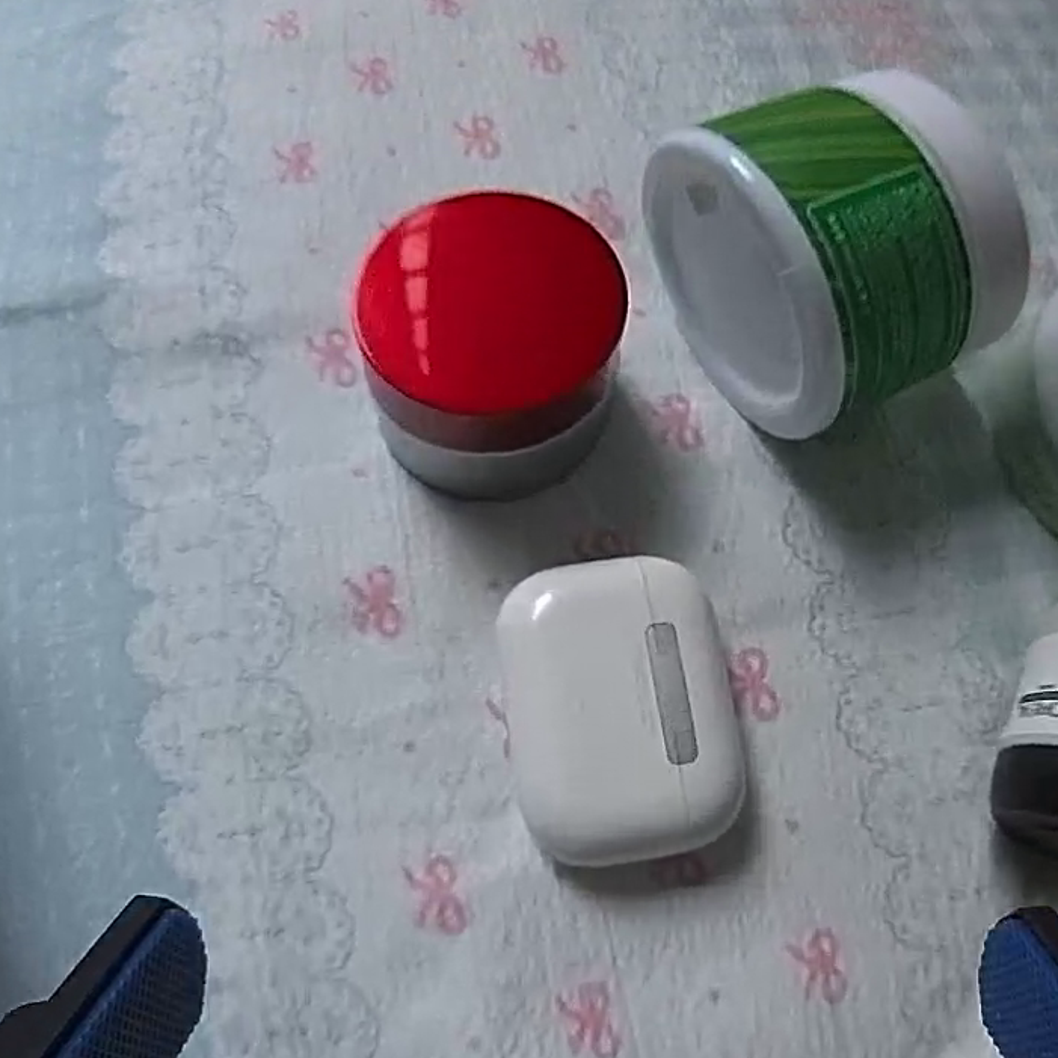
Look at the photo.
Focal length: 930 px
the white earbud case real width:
1.6 inches
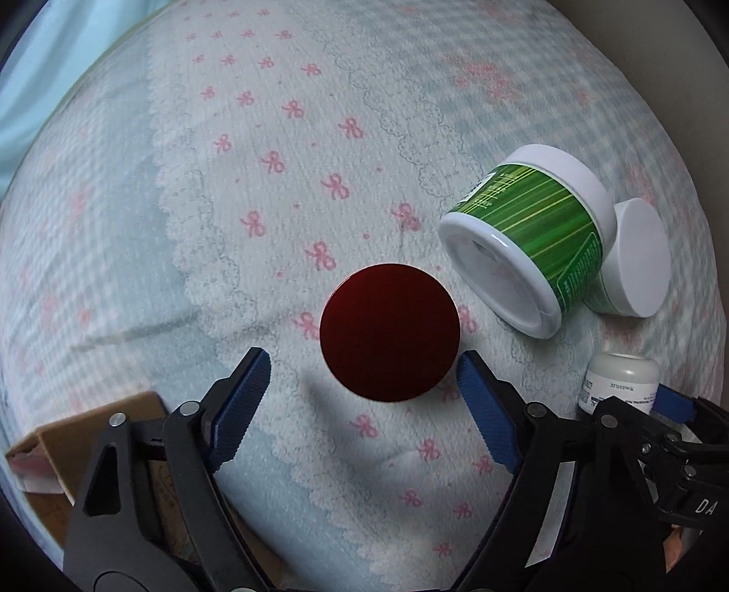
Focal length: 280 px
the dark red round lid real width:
1.9 inches
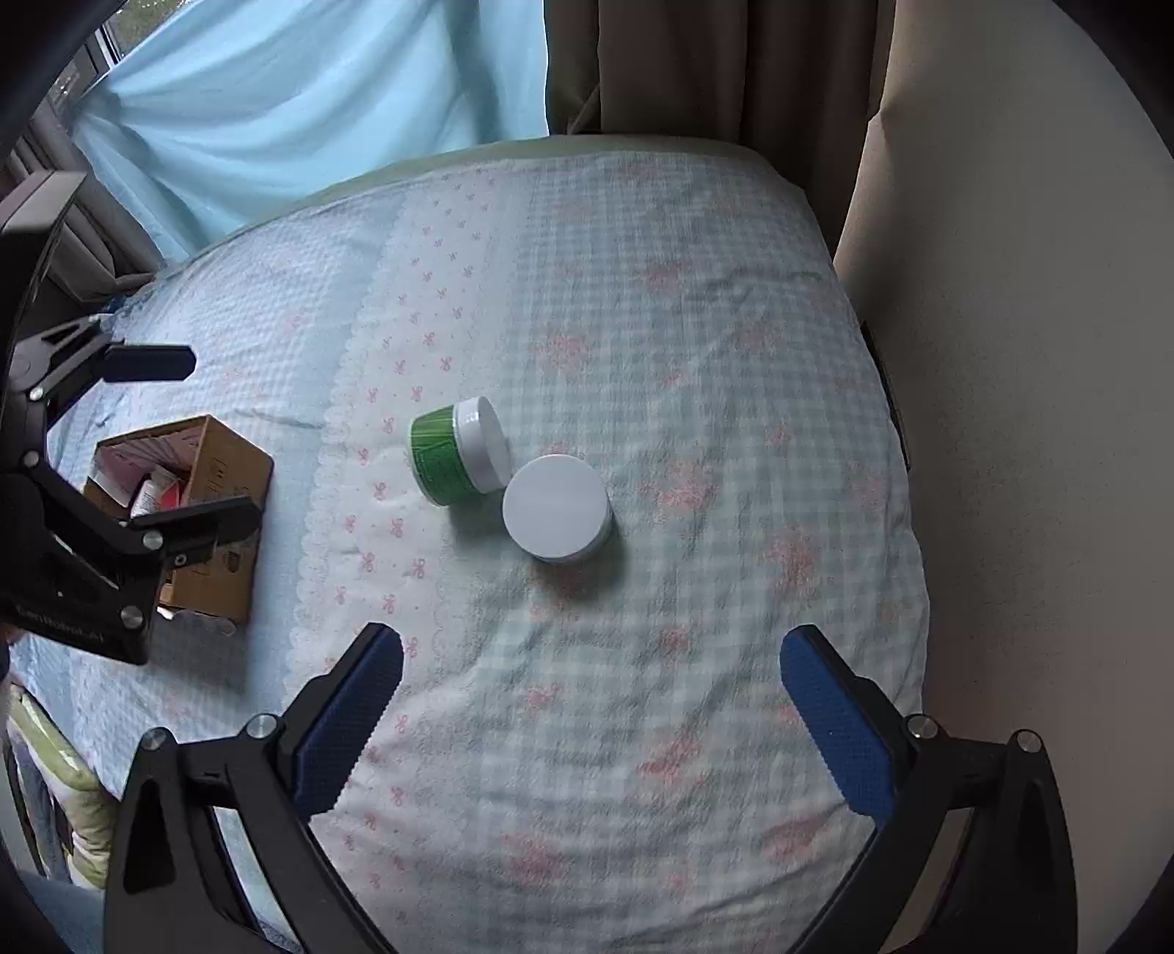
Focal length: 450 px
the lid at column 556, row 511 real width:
2.6 inches
